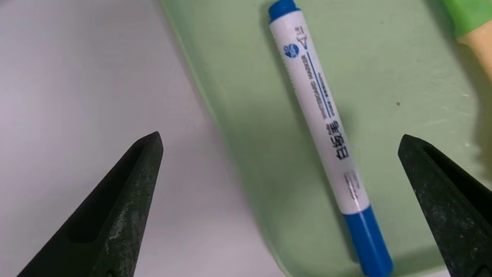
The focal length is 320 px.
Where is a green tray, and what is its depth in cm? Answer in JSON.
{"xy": [412, 89], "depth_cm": 15.5}
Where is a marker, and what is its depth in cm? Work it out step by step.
Pixel: (289, 28)
Endpoints: (315, 144), (345, 133)
Apparent size = sqrt((345 - 315)^2 + (144 - 133)^2) = 32 px
Physical size: about 1.5 cm
Depth = focal length * physical size / apparent size = 320 * 1.5 / 32 = 15.0 cm
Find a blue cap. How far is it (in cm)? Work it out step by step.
Pixel: (284, 6)
Endpoints: (269, 13), (294, 2)
Apparent size = sqrt((294 - 269)^2 + (13 - 2)^2) = 27 px
Physical size: about 1.2 cm
Depth = focal length * physical size / apparent size = 320 * 1.2 / 27 = 14.2 cm
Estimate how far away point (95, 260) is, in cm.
6.9
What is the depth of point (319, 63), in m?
0.150
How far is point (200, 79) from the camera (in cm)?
17.0
